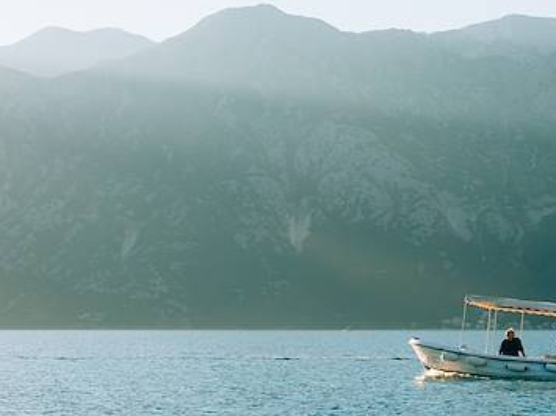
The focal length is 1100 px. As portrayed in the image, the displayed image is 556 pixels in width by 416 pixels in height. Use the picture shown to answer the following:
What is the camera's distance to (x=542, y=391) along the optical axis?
2826 inches

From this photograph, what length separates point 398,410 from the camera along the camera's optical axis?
2391 inches

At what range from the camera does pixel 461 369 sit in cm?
7848

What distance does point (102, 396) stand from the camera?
7638 cm

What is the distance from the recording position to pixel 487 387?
74.1 m

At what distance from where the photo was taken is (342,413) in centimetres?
5994

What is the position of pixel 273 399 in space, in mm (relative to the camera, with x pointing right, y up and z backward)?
(-306, -12613, -71713)

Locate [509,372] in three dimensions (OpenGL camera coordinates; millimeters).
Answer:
(16034, -11446, -74674)

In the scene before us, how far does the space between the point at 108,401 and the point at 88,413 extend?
9.85m

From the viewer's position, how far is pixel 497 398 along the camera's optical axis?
6594 cm

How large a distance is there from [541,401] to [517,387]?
10070 mm

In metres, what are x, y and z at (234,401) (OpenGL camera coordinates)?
(-2.82, -12.51, -70.70)

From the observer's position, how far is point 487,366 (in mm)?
75901

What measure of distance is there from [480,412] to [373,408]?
23.3ft

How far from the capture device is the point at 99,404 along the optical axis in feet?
228
